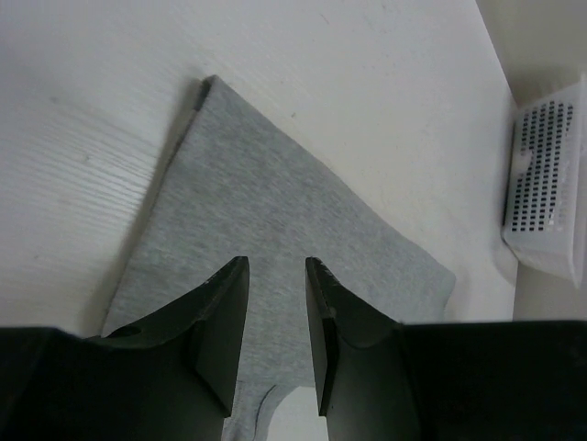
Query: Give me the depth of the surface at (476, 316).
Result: Looks like 55.0 cm.
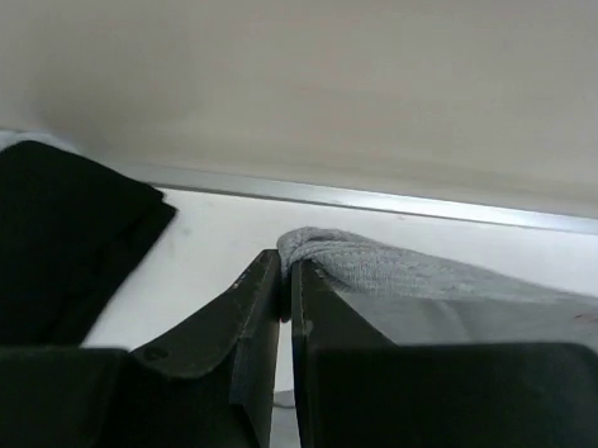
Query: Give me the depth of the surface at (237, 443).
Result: Looks like 6.5 cm.
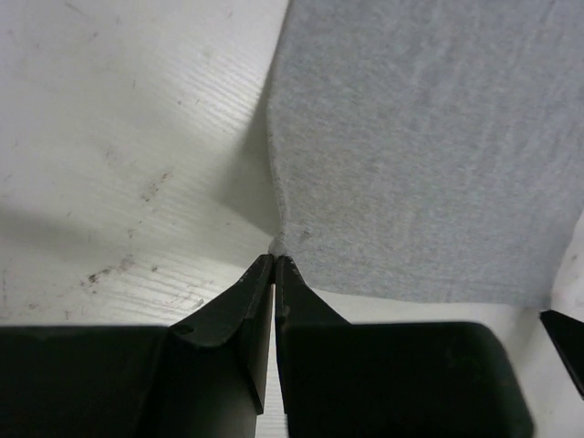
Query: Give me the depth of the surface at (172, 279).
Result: Looks like 17.6 cm.
